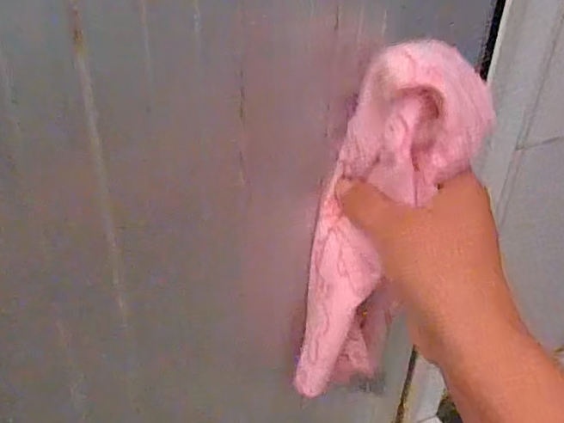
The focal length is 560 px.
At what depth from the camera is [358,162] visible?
0.297 m

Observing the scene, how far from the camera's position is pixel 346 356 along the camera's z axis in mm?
339

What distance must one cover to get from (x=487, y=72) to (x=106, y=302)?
1.237 ft

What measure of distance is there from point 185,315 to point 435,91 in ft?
1.288

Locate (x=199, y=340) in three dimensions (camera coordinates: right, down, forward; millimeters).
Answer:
(-84, 132, 567)

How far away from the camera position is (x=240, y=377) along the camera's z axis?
585 mm

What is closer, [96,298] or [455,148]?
[455,148]

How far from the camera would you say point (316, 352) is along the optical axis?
32.0cm

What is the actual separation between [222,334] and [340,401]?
16.8 cm

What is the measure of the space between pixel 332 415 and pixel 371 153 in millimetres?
436

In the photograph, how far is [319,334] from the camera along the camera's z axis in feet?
1.040

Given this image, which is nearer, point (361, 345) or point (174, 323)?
point (361, 345)

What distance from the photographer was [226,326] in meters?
0.593

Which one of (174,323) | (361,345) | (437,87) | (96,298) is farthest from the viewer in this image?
(174,323)

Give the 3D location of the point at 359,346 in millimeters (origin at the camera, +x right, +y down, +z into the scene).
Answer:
(47, 82, 340)

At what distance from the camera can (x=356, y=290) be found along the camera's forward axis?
0.298 m

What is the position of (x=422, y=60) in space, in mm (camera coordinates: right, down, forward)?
(64, -69, 253)

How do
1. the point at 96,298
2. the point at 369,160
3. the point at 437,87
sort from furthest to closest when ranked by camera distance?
the point at 96,298
the point at 369,160
the point at 437,87

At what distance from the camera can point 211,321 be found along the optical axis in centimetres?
58.4

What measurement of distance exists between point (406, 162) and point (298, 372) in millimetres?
146

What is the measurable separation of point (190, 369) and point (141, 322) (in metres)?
0.073

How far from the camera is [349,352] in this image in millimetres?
339
